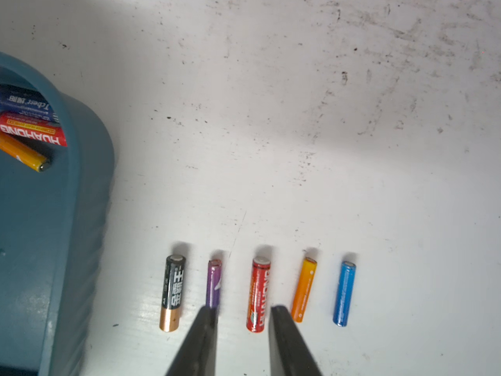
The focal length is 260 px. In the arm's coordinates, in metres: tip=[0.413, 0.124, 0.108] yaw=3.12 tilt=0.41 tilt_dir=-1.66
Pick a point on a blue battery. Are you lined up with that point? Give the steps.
Blue battery: pixel (349, 267)
Spot straight below the gripper: (233, 237)
Error right in the image: about 0.083 m
Error up in the image: about -0.018 m
Image right, in the arm's axes = (cos(yaw), sin(yaw)) = (cos(3.12), sin(3.12)) = (-1.000, 0.022)
Image up, in the arm's axes = (-sin(yaw), cos(yaw)) = (-0.022, -1.000)
Move = error right * image right + error up * image up = 0.083 * (-1.000, 0.022) + (-0.018) * (-0.022, -1.000) = (-0.083, 0.020) m
New position = tip + move = (0.413, 0.124) + (-0.083, 0.020) = (0.330, 0.144) m
Distance to move = sqrt((-0.083)^2 + 0.020^2) = 0.085 m
Lined up (within 0.02 m)? 0.085 >= 0.02, so no
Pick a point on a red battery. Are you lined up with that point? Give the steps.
Red battery: pixel (260, 264)
Spot straight below the gripper: (233, 237)
Error right in the image: about 0.019 m
Error up in the image: about -0.015 m
Image right, in the arm's axes = (cos(yaw), sin(yaw)) = (cos(3.12), sin(3.12)) = (-1.000, 0.022)
Image up, in the arm's axes = (-sin(yaw), cos(yaw)) = (-0.022, -1.000)
Move = error right * image right + error up * image up = 0.019 * (-1.000, 0.022) + (-0.015) * (-0.022, -1.000) = (-0.019, 0.015) m
New position = tip + move = (0.413, 0.124) + (-0.019, 0.015) = (0.394, 0.139) m
Distance to move = sqrt((-0.019)^2 + 0.015^2) = 0.024 m
Lined up (within 0.02 m)? 0.024 >= 0.02, so no
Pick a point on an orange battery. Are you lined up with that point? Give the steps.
Orange battery: pixel (8, 143)
Spot straight below the gripper: (233, 237)
Error right in the image: about -0.151 m
Error up in the image: about 0.062 m
Image right, in the arm's axes = (cos(yaw), sin(yaw)) = (cos(3.12), sin(3.12)) = (-1.000, 0.022)
Image up, in the arm's axes = (-sin(yaw), cos(yaw)) = (-0.022, -1.000)
Move = error right * image right + error up * image up = -0.151 * (-1.000, 0.022) + 0.062 * (-0.022, -1.000) = (0.150, -0.065) m
New position = tip + move = (0.413, 0.124) + (0.150, -0.065) = (0.563, 0.059) m
Distance to move = sqrt(0.150^2 + (-0.065)^2) = 0.163 m
Lined up (within 0.02 m)? 0.163 >= 0.02, so no
